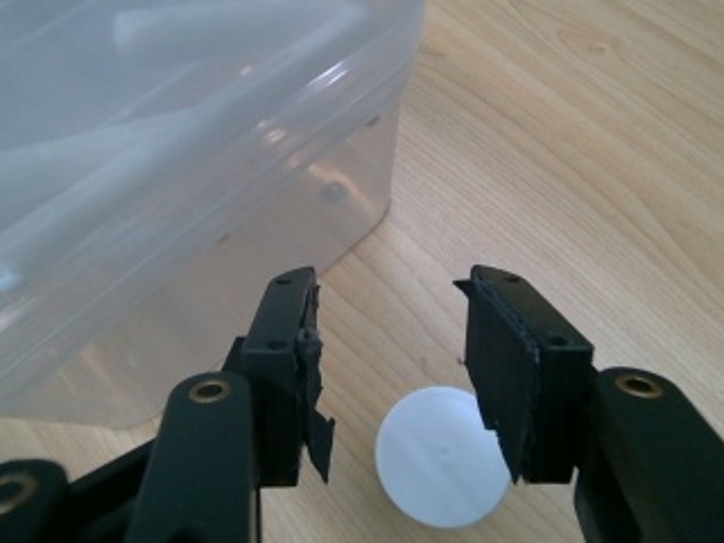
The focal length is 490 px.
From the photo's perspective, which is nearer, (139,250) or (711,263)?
(139,250)

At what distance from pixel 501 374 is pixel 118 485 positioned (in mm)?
61

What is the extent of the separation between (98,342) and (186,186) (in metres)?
0.057

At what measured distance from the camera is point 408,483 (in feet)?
0.463

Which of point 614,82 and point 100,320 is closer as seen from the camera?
point 100,320

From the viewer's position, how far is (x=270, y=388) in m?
0.073

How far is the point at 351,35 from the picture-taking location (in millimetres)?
123

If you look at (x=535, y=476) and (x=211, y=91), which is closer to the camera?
(x=535, y=476)

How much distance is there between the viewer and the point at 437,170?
0.805 feet

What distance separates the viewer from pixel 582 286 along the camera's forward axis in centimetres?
22.1

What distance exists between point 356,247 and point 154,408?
0.111 m

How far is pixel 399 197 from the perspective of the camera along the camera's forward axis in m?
0.241

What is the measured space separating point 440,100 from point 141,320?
0.626ft

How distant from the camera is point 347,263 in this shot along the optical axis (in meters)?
0.227

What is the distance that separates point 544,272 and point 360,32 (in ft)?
0.467

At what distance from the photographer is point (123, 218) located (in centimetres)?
10.8

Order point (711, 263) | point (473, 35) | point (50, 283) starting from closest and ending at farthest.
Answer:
point (50, 283)
point (711, 263)
point (473, 35)

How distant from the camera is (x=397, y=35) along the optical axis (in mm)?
134

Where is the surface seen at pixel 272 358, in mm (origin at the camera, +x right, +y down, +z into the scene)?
(-13, 13, 73)

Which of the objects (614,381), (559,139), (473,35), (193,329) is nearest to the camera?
(614,381)

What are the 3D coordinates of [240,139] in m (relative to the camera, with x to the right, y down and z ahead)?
(-0.029, -0.032, 0.118)

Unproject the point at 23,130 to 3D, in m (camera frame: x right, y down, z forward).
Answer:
(-0.184, -0.077, 0.262)
